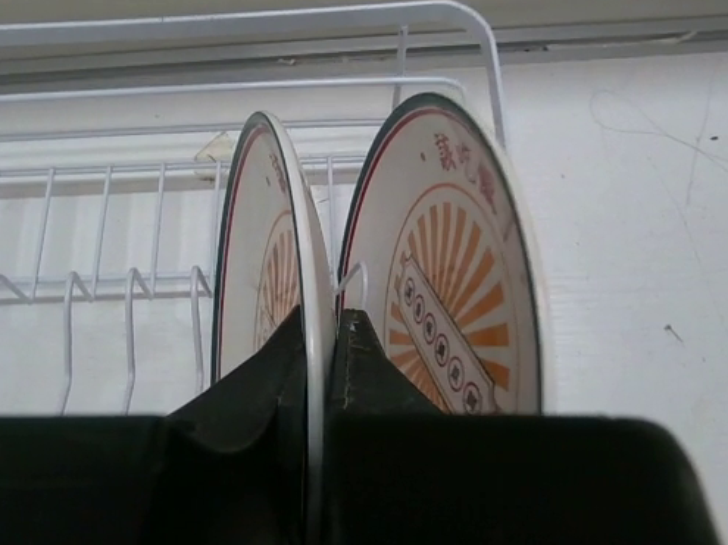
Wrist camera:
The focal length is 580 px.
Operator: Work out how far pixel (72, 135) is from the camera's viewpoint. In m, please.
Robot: 0.336 meters.
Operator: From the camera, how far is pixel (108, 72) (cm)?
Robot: 35.0 centimeters.
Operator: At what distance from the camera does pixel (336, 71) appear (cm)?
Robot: 35.4 centimeters.
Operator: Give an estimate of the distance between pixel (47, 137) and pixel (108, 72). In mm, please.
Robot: 55 millimeters.
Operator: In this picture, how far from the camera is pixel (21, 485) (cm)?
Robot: 3.1 centimeters.
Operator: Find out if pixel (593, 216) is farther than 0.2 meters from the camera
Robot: Yes.
